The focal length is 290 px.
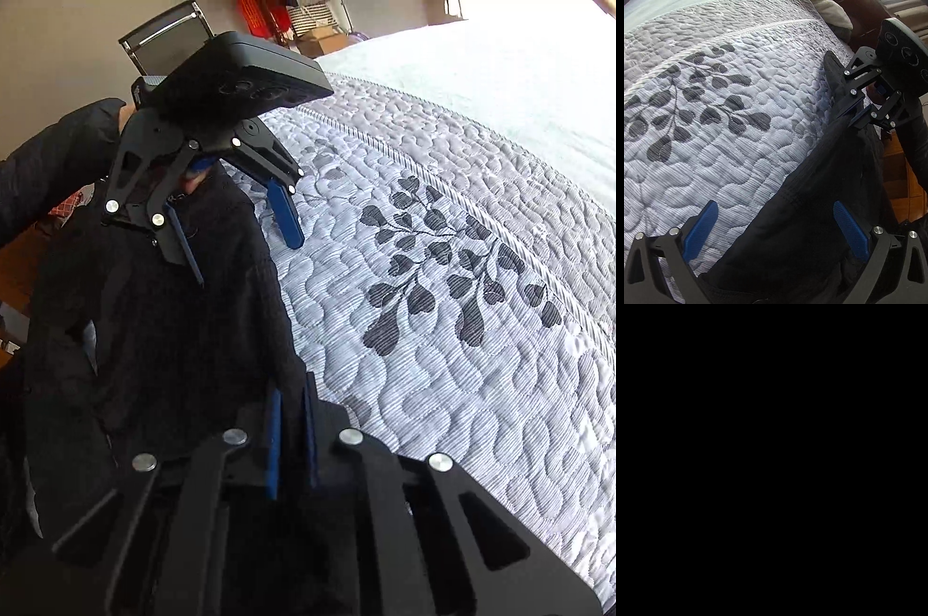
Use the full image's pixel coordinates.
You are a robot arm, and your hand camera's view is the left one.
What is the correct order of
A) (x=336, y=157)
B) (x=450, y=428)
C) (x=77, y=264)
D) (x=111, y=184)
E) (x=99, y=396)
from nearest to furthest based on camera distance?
(x=111, y=184) < (x=450, y=428) < (x=99, y=396) < (x=77, y=264) < (x=336, y=157)

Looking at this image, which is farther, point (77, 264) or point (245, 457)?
point (77, 264)

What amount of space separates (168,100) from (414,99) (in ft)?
1.238

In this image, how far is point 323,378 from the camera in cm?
17.9

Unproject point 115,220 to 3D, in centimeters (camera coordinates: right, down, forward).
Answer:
(-10.2, -4.7, 12.5)

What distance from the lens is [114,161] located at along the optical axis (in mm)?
120

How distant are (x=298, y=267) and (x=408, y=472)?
0.600 ft

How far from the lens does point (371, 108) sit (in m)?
0.338

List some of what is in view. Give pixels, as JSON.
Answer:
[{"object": "pants", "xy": [177, 332]}, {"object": "pale sheet", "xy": [503, 85]}, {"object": "chair", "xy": [167, 34]}]

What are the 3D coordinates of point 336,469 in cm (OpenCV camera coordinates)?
(0.8, 4.3, 6.9)

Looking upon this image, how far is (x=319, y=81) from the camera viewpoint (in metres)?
0.130

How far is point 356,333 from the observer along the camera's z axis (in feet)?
0.616

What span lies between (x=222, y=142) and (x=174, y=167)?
44 mm

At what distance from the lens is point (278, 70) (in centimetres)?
10.8

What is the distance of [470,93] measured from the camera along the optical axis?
313mm

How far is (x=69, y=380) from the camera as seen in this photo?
191 millimetres

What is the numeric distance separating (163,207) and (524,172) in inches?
12.94

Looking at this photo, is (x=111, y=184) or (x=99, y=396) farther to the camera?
(x=99, y=396)
